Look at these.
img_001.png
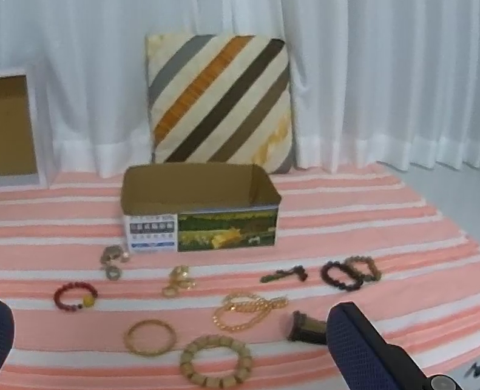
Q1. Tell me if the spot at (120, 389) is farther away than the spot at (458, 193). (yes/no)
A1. no

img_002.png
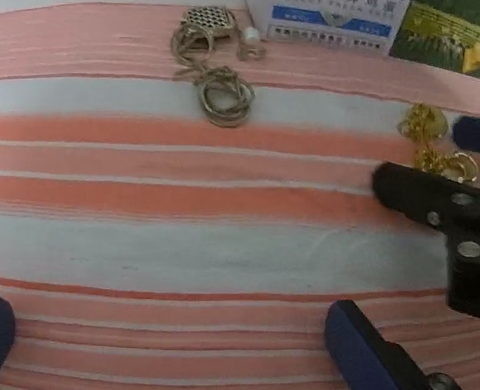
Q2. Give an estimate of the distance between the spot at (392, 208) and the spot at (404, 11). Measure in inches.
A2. 5.0 inches

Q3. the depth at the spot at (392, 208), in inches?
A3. 5.6 inches

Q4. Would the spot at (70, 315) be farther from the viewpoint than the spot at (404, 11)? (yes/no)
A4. no

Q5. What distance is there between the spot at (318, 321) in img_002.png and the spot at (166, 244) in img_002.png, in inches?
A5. 2.3 inches

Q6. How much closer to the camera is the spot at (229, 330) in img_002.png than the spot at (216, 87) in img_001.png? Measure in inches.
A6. 32.4 inches

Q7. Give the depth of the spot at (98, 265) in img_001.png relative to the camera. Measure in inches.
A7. 23.6 inches

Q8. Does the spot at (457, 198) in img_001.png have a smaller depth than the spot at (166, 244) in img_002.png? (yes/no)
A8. no

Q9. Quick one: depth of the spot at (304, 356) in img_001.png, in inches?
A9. 18.0 inches

